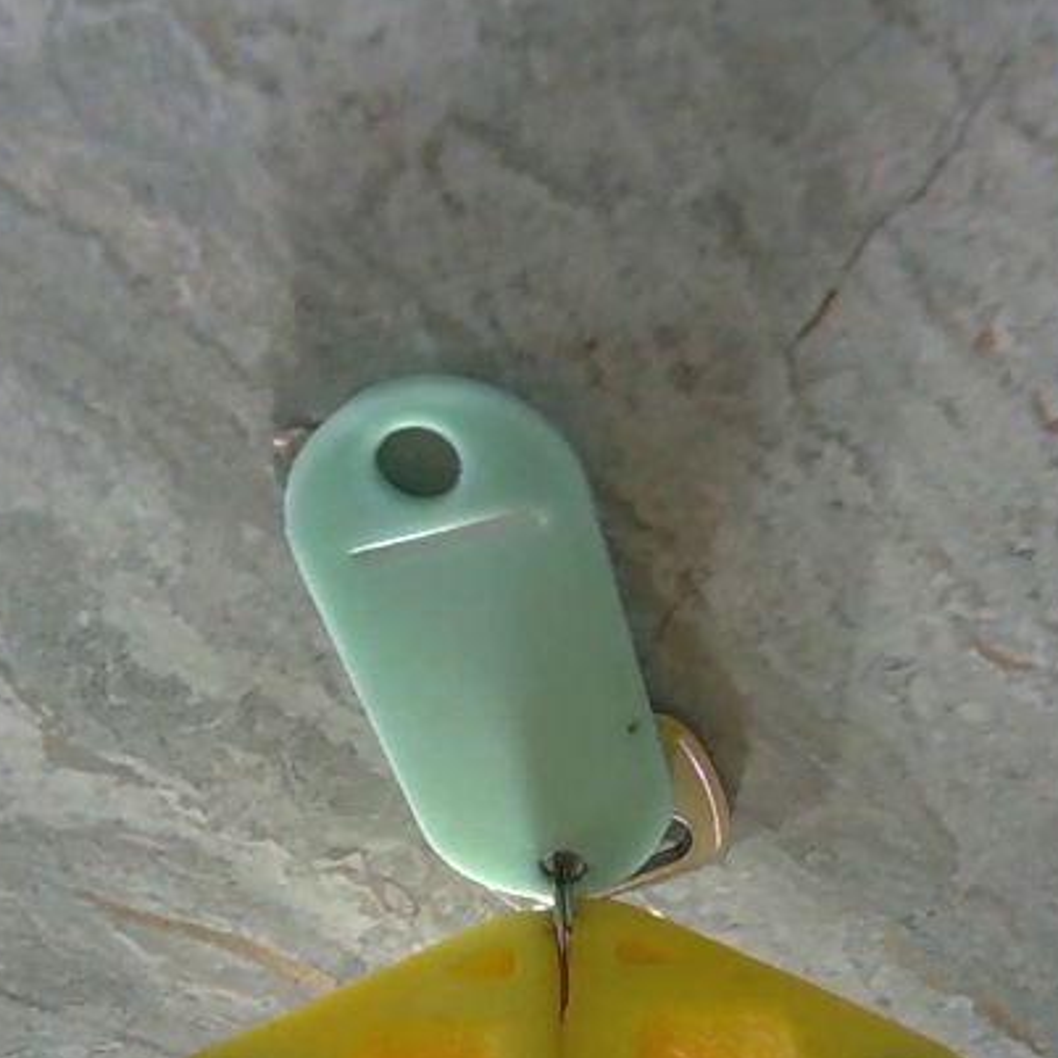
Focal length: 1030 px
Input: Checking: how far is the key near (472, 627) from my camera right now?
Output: 7.5 cm
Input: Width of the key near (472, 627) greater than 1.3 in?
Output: no
